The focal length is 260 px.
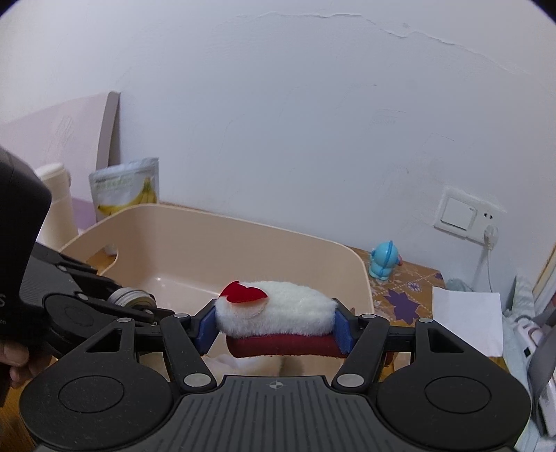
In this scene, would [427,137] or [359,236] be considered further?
[359,236]

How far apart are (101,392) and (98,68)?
831 millimetres

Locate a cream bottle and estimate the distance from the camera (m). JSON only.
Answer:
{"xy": [59, 205], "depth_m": 0.270}

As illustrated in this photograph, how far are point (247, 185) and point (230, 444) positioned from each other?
526mm

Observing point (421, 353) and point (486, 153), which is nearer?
point (421, 353)

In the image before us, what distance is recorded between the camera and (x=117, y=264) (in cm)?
29.4

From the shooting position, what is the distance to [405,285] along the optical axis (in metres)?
0.426

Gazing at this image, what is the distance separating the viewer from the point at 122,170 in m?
0.358

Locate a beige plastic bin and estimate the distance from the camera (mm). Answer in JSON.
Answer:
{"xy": [313, 257], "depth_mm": 295}

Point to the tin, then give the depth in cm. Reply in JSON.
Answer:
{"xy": [130, 297], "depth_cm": 17.9}

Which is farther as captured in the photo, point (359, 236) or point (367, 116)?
point (359, 236)

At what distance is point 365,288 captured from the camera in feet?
0.733

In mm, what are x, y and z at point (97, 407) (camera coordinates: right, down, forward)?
(-40, 36, 40)

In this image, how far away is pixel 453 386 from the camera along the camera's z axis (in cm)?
4.7

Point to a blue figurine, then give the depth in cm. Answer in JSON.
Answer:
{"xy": [382, 261], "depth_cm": 41.6}

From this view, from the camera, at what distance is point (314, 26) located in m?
0.347

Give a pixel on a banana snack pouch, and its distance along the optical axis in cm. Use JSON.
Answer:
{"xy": [127, 190], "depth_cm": 37.3}

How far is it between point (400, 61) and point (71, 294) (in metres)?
0.546

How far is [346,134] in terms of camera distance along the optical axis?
43.5 cm

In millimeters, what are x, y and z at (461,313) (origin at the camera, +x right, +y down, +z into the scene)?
(213, 78, 235)

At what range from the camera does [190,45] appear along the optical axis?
1.361ft

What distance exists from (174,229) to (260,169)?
0.253 metres
